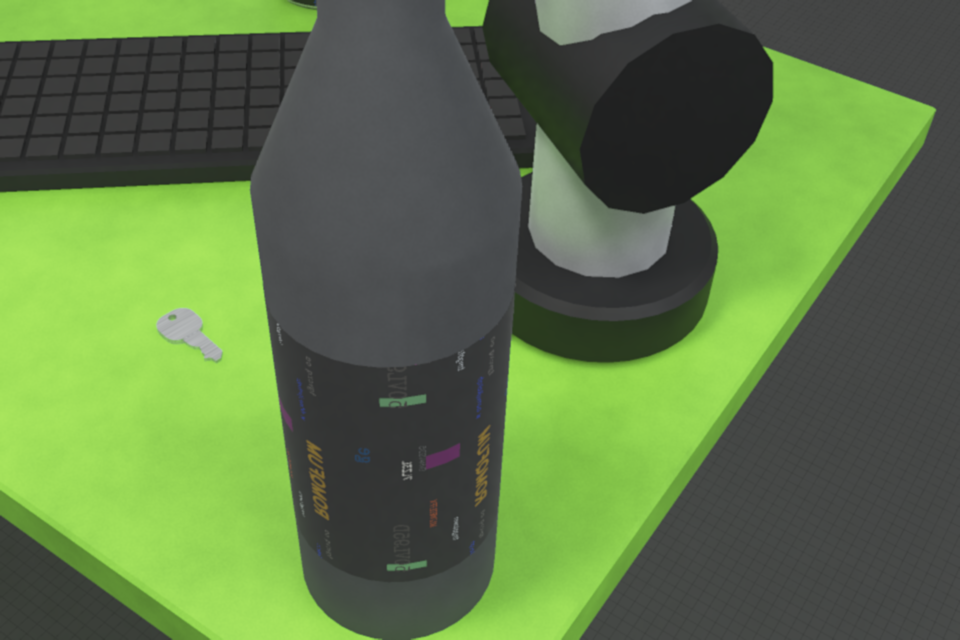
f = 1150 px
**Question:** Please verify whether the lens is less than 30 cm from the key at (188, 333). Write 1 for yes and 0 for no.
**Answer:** 0

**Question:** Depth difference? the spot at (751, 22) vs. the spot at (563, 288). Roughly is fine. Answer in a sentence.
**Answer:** Along the optical axis, the spot at (751, 22) is offset behind the spot at (563, 288) by 193 cm.

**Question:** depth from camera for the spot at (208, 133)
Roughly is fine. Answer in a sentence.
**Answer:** In this image, the depth of the spot at (208, 133) is roughly 62 cm.

